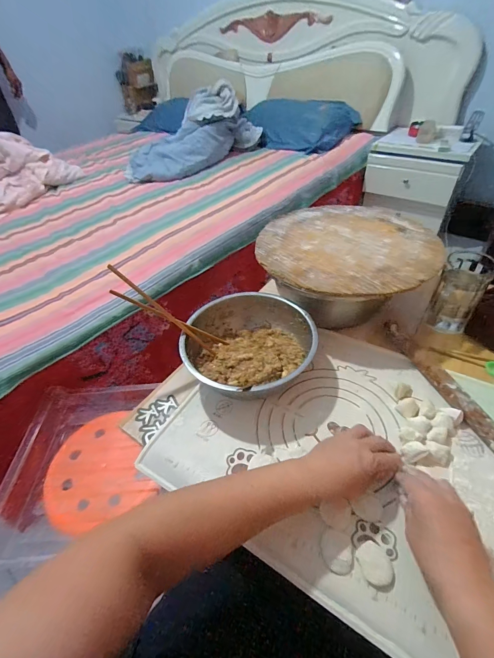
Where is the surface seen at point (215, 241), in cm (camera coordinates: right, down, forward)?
(-10.4, -29.1, 103.3)

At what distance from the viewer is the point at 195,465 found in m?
0.459

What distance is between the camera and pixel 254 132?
1.666 meters

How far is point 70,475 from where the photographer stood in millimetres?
699

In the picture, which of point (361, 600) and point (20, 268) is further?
point (20, 268)

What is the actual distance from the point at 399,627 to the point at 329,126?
1967mm

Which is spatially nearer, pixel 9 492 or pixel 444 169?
pixel 9 492

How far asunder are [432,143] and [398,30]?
65.6cm

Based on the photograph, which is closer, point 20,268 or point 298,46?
point 20,268

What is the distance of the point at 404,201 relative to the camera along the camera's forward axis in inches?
64.62

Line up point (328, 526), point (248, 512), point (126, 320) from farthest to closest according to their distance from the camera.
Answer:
point (126, 320), point (328, 526), point (248, 512)

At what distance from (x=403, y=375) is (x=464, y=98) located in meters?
1.882

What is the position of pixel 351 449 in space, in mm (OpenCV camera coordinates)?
(128, 149, 383)

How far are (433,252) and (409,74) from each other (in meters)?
1.669

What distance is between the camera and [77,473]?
2.312 feet

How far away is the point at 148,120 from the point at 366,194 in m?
1.608

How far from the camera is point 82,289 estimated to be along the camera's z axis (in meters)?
0.896

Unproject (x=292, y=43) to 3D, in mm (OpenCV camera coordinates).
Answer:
(284, -1799, 1964)

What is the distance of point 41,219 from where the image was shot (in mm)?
1190

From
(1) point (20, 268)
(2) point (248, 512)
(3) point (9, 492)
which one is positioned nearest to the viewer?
(2) point (248, 512)

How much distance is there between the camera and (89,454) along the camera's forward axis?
73.2 cm

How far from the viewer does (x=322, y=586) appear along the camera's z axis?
35.0 centimetres

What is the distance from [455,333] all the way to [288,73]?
7.249ft
